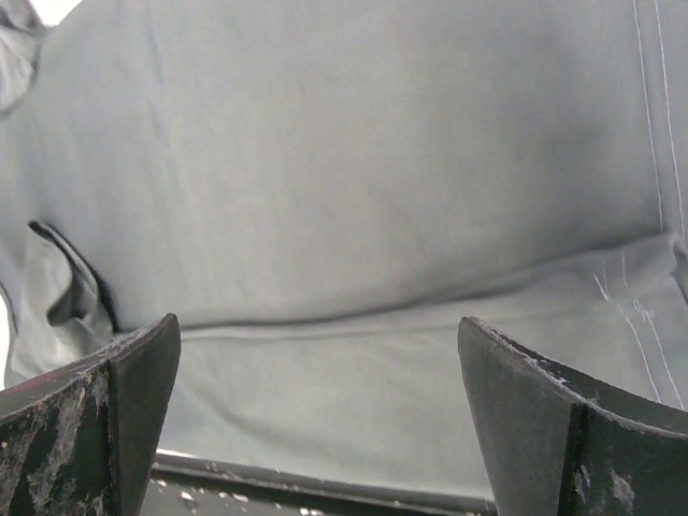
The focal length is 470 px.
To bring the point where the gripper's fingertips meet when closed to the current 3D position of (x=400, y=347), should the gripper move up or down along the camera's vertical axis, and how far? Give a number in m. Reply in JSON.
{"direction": "down", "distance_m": 0.025}

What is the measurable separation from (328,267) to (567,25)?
5.96 inches

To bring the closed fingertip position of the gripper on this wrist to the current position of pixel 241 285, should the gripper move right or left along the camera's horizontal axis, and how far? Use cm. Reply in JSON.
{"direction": "left", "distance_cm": 5.6}

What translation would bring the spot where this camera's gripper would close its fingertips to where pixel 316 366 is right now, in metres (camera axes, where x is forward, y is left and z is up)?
(0.121, 0.008, -0.041)

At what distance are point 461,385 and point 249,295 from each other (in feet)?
0.443

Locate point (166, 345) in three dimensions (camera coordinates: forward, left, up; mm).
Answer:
(131, 51, -25)

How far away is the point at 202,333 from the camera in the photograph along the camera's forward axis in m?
0.315

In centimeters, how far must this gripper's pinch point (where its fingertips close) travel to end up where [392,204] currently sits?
9.6

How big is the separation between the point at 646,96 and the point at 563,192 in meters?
0.043

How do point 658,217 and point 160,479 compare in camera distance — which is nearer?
point 658,217

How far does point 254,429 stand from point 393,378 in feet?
0.388

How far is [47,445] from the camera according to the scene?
75 millimetres

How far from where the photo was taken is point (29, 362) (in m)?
0.457

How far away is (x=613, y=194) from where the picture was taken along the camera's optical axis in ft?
0.588

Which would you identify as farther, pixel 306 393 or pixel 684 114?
pixel 306 393

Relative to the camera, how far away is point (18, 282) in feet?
1.446

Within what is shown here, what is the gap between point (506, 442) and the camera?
0.111 metres

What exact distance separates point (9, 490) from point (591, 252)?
0.194 meters

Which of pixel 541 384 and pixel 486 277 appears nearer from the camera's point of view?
pixel 541 384

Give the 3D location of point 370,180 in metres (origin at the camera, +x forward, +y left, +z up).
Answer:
(0.229, -0.013, 0.038)

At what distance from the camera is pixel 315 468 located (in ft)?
0.939

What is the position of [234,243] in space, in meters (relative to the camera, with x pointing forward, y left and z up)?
(0.284, 0.067, 0.009)

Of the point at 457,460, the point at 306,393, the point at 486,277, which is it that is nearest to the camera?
the point at 486,277

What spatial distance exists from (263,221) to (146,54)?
0.137 m

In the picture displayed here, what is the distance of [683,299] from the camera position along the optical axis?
0.572 ft

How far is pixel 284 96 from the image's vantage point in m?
0.246

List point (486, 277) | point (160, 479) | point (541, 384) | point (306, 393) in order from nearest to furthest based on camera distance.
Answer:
point (541, 384) < point (486, 277) < point (306, 393) < point (160, 479)
